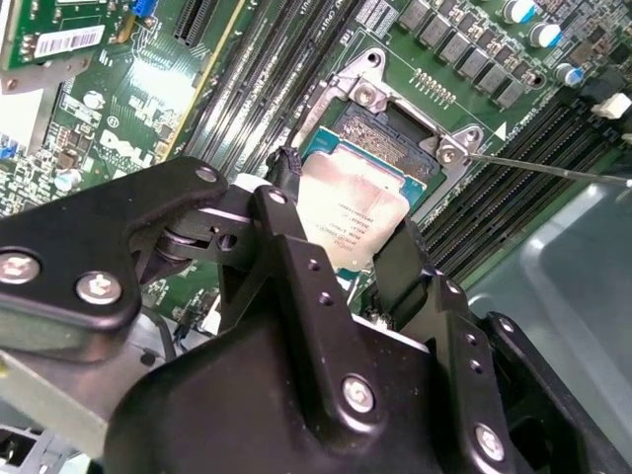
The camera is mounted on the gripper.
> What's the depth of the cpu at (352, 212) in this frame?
The cpu at (352, 212) sits about 0.151 metres away.
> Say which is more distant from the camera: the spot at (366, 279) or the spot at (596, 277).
The spot at (366, 279) sits farther back.
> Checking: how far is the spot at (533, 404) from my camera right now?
Looks like 0.097 metres.
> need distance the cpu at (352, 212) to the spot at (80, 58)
That's roughly 0.112 metres.
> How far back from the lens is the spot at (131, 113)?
Estimated at 0.177 metres.
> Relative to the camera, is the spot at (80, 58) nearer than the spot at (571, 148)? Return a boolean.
true
